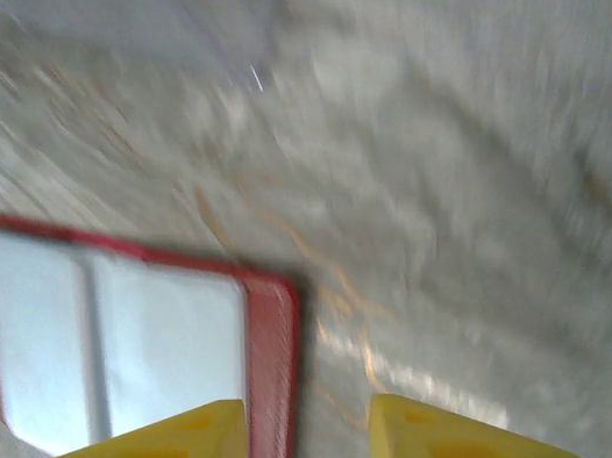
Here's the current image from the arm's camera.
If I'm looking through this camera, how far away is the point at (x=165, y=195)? About 15 cm
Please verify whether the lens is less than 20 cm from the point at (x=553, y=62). Yes
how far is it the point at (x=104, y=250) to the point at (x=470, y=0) About 14 cm
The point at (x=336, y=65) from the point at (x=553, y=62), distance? About 5 cm
